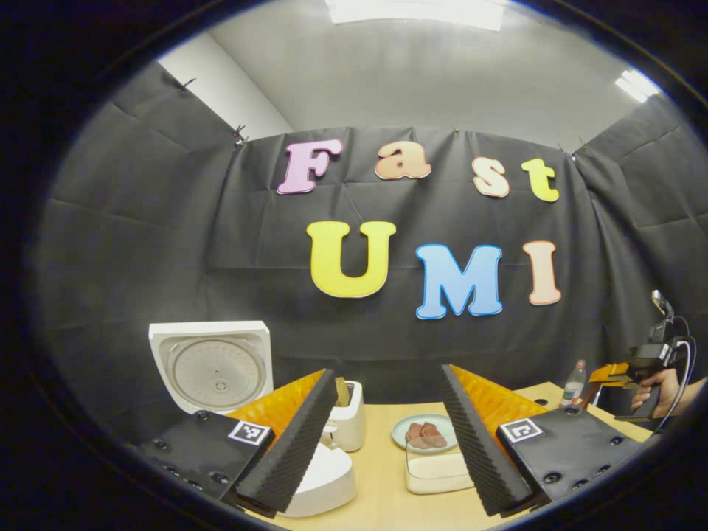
### Estimate the camera's range to the point at (358, 343). Report lengths in meters. A rough figure will do. Leave out the unit.
0.88

### Range to the point at (485, 181), in meters? A rough figure will do. Leave out the unit.
0.88

### What distance separates the point at (358, 343) from the point at (494, 342), in meters? A rough figure will do. Leave out the unit.
0.55

### I'd like to know which is nearer the camera: the point at (458, 133) or the point at (330, 442).
point at (330, 442)

### So how far away from us is the point at (494, 342) in this picture, in meters? A rough figure will do. Leave out the unit.
0.78

### What's the straight distance from the point at (485, 181) over to the point at (494, 282), in meters? A rough figure will do. Leave out the unit.
0.53

### Estimate depth: the point at (319, 300). Report lengths in meters. A rough figure will do. Leave out the unit.
0.92

### Tell me how far it is between the point at (458, 133) and the point at (319, 300). Report lengths in meters. A rough figure will do. Leave out the unit.
1.11

